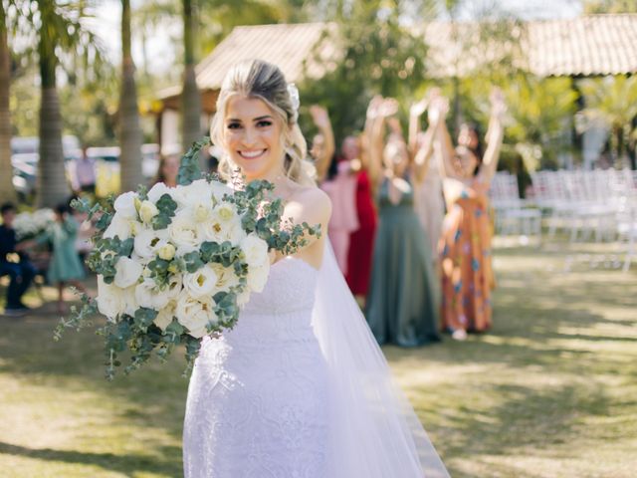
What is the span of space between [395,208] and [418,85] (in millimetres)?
11634

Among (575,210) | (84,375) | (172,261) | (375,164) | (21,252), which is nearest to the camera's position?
(172,261)

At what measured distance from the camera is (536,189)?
2081 cm

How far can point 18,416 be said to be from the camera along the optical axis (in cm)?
644

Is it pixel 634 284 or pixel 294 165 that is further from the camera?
pixel 634 284

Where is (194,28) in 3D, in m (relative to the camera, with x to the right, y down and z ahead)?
(-2.08, -3.54, 15.12)

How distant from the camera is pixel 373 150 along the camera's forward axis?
8.98 m

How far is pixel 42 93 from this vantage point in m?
14.3

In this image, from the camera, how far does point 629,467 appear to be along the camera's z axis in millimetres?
5145

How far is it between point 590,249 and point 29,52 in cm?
1036

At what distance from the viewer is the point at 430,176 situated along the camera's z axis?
11.5 metres

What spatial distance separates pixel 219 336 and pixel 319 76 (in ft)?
59.8

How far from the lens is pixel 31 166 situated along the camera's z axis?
31.0 metres

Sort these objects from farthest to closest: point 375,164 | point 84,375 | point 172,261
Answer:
point 375,164
point 84,375
point 172,261

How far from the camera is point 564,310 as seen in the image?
34.8ft

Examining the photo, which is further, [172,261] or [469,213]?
[469,213]

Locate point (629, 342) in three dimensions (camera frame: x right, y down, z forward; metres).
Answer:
(3.01, 1.00, 8.71)

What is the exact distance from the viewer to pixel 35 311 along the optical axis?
10.9 metres

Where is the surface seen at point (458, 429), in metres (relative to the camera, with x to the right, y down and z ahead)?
(0.94, 1.28, 6.02)

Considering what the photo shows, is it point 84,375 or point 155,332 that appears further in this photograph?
point 84,375

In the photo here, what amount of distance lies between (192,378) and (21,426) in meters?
3.42

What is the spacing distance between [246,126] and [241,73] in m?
0.20

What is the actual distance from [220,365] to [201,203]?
2.50 feet
